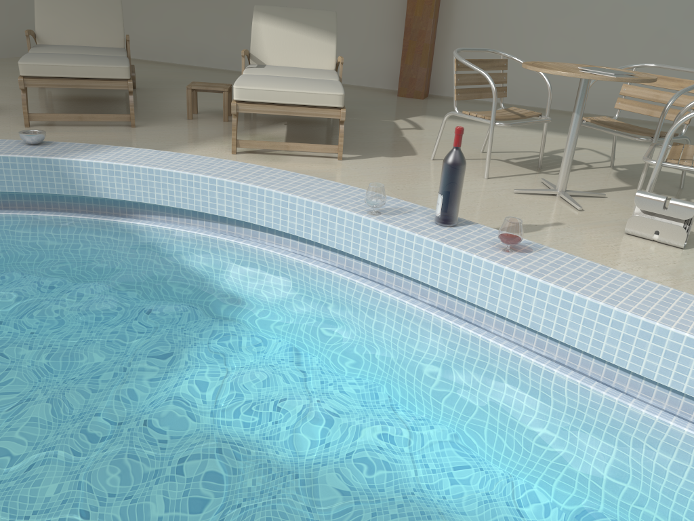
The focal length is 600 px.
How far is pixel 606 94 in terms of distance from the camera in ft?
20.9

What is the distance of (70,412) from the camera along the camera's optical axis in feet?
6.13

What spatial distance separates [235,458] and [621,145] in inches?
180

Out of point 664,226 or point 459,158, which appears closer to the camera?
point 459,158

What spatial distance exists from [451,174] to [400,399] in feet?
3.38

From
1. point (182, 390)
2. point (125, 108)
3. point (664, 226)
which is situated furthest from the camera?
point (125, 108)

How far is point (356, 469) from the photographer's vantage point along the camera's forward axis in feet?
5.69

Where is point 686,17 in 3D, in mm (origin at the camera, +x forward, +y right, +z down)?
(5905, 3339, -2387)

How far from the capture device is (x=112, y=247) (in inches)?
120

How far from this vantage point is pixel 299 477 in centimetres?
169

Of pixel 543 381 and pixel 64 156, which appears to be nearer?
pixel 543 381

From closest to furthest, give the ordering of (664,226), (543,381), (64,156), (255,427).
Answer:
(255,427) → (543,381) → (664,226) → (64,156)

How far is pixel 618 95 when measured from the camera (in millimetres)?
6337

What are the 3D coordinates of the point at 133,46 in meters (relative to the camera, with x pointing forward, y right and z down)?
(7.88, -2.80, -2.80)

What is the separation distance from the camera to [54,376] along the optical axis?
2032 mm

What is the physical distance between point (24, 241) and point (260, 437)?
1909 millimetres

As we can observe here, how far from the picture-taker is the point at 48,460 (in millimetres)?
1680

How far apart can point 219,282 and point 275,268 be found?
0.31m

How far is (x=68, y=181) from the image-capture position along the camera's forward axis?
3.28m

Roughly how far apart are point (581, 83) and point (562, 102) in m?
3.48

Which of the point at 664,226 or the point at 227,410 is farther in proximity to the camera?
the point at 664,226

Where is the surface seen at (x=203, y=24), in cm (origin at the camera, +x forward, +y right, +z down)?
(748, -178, -294)

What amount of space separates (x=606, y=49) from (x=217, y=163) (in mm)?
4749
